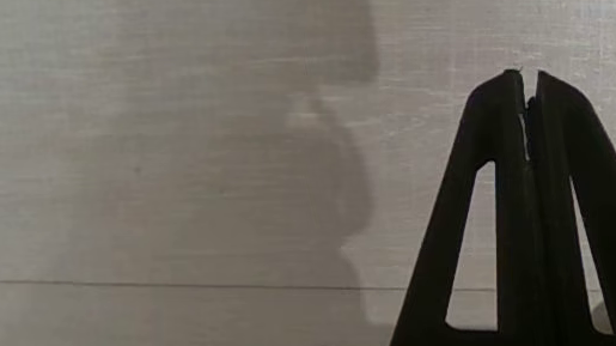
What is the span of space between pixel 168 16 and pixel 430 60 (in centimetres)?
16.2

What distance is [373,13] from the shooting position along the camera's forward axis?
46.9cm

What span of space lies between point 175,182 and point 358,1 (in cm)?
17.1

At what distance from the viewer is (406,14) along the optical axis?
465 mm

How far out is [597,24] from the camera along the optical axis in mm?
442

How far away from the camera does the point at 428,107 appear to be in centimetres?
48.2

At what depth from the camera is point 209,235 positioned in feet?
1.778

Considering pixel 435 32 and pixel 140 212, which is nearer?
pixel 435 32

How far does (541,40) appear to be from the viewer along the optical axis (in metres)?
0.453

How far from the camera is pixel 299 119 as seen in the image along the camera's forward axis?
0.501 metres

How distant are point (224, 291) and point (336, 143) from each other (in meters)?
0.135

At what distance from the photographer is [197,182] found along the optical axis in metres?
0.531

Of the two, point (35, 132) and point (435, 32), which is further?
point (35, 132)

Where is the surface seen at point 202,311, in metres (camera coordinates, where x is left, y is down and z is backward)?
(0.069, 0.094, -0.564)

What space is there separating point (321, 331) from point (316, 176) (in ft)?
0.371

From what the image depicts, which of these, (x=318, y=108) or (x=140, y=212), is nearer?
(x=318, y=108)

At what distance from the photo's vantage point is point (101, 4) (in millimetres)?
502

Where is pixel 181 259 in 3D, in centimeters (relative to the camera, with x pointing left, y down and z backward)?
(8.2, 5.7, -55.3)

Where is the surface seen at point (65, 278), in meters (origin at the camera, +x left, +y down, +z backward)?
(0.162, 0.071, -0.576)

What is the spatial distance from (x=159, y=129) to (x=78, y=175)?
0.216 feet

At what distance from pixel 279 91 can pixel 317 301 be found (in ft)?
0.483
